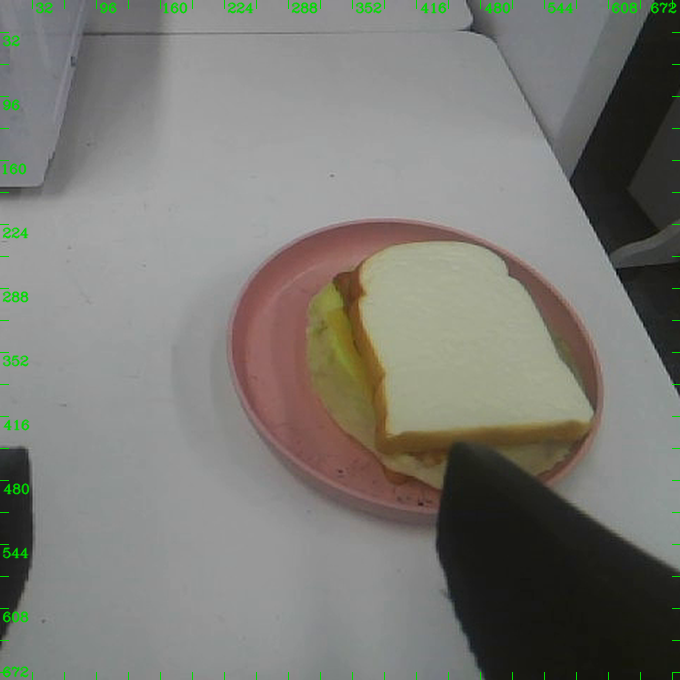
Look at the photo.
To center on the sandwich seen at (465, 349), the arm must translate right.
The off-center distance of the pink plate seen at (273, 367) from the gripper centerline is 0.028 m to the right.
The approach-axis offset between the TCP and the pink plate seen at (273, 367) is 0.283 m.
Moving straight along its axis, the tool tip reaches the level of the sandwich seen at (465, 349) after 0.243 m.
